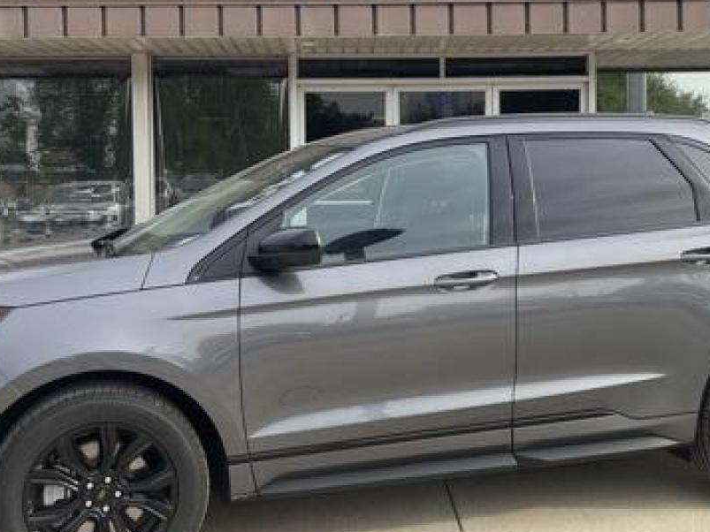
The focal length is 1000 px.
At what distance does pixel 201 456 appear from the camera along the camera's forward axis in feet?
12.4

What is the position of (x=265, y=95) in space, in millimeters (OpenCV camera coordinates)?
(-849, -1626, 9431)

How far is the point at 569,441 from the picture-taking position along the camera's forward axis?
4212mm

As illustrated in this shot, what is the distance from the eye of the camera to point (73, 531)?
3722 mm

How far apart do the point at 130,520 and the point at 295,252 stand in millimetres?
1187

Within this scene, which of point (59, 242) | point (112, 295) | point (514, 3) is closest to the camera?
point (112, 295)

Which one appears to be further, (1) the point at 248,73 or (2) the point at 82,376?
(1) the point at 248,73

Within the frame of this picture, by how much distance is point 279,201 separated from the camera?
395 centimetres

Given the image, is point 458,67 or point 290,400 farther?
point 458,67

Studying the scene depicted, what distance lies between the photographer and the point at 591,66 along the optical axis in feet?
30.9

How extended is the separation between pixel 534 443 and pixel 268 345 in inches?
47.2

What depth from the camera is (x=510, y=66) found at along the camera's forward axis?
9.46 meters

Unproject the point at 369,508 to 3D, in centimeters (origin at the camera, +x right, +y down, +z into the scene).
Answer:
(6, 109, 458)

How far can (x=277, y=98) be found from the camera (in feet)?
31.0

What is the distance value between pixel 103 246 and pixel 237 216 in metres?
0.72

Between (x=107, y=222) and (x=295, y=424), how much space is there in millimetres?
6069

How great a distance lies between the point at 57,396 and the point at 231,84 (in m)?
6.15

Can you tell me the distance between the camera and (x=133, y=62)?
30.2 feet

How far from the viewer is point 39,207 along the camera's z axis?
31.0 ft

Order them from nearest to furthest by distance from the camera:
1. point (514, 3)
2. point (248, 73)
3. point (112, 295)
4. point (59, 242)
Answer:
1. point (112, 295)
2. point (59, 242)
3. point (514, 3)
4. point (248, 73)

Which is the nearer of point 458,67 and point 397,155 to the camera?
point 397,155

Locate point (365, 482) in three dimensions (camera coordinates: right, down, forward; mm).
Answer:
(42, 846, 3975)

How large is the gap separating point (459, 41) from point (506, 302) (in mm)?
5139
